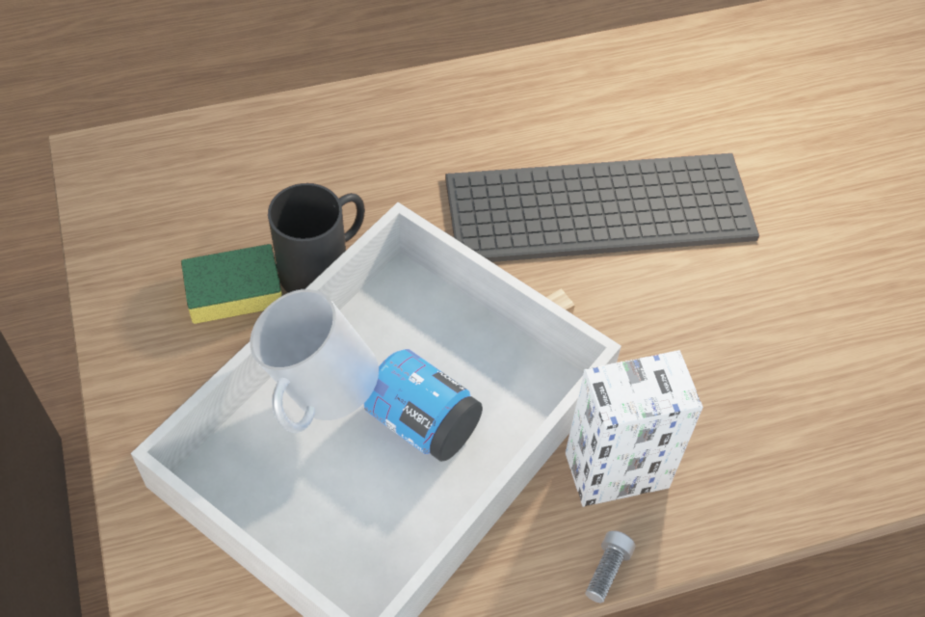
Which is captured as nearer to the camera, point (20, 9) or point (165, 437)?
point (165, 437)

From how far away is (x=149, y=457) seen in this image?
110.5 cm

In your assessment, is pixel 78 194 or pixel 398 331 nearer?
pixel 398 331

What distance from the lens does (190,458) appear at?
1.185 metres

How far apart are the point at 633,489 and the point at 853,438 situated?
25.3cm

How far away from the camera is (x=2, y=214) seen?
7.509 ft

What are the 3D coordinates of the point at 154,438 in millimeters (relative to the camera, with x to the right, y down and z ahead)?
(-298, 126, 1117)

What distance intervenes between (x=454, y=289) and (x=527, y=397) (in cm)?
16.0

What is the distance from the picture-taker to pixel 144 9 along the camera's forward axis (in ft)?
8.617

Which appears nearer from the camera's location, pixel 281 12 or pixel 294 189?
pixel 294 189

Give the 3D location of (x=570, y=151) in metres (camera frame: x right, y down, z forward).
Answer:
(0.135, -0.195, 1.436)

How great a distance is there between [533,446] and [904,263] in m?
0.540

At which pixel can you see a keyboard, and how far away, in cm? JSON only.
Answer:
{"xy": [600, 207], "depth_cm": 136.6}

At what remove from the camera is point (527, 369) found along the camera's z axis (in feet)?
4.119

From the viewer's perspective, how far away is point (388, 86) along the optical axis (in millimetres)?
1490

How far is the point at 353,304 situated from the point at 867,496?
1.923 feet

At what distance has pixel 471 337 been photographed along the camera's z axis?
1.276 m

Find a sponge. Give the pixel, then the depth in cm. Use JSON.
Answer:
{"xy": [230, 282], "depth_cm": 126.9}

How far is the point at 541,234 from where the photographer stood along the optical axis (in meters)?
1.341
